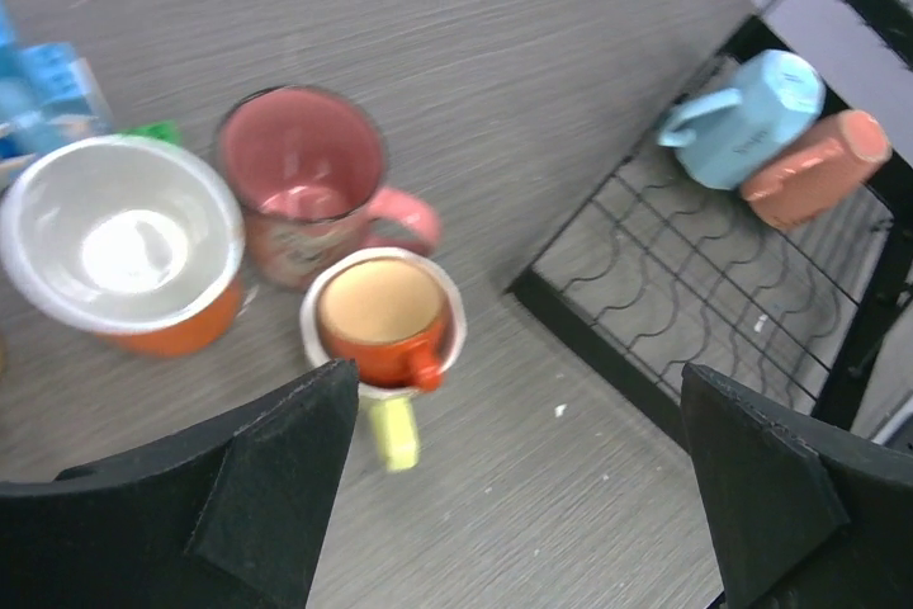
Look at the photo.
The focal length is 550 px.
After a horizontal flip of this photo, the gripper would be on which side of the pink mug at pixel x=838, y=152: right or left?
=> right
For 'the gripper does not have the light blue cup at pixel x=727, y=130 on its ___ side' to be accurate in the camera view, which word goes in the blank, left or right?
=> left
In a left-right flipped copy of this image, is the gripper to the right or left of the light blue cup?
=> right
